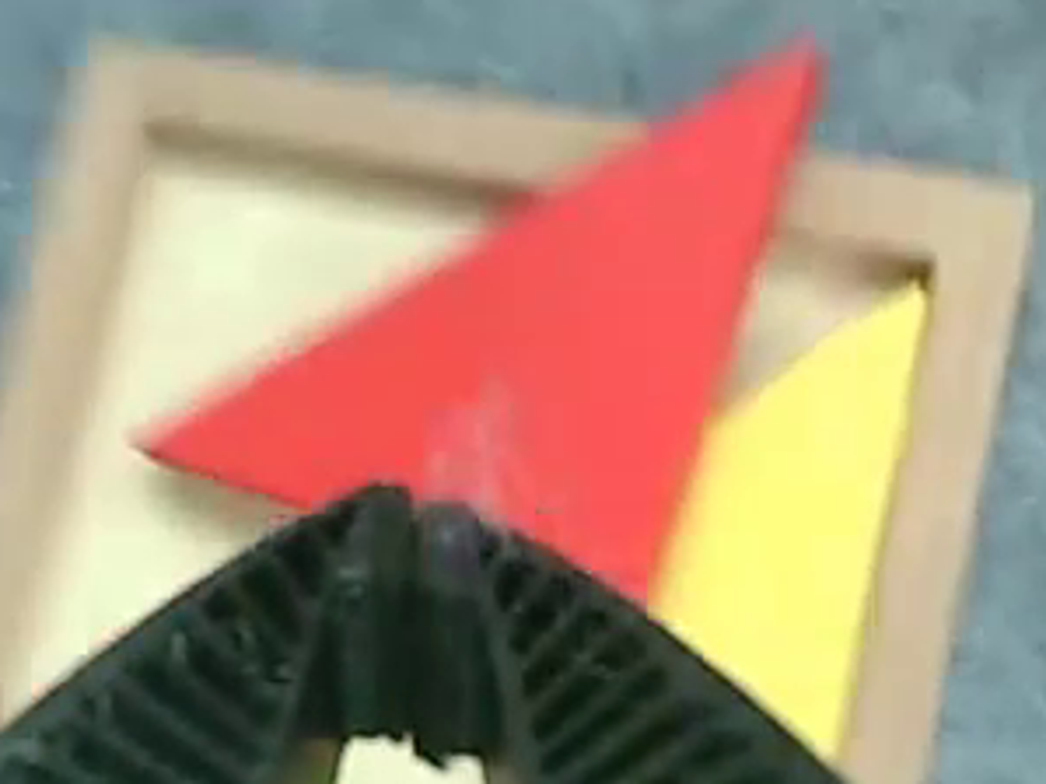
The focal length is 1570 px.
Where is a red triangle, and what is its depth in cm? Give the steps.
Pixel: (536, 376)
Endpoints: (475, 242), (659, 539)
Size in the image = sqrt((659 - 475)^2 + (539 - 242)^2) = 349 px
True size ≈ 4.0 cm
Depth = focal length * true size / size in the image = 1570 * 4.0 / 349 = 18.0 cm
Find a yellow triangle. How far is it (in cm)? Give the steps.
Pixel: (771, 558)
Endpoints: (692, 485), (884, 524)
Size in the image = sqrt((884 - 692)^2 + (524 - 485)^2) = 196 px
True size ≈ 2.2 cm
Depth = focal length * true size / size in the image = 1570 * 2.2 / 196 = 17.6 cm
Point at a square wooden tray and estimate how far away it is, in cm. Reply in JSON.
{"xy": [225, 201], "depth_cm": 20.5}
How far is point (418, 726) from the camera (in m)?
0.116
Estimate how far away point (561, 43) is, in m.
0.204
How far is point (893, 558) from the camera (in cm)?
17.6
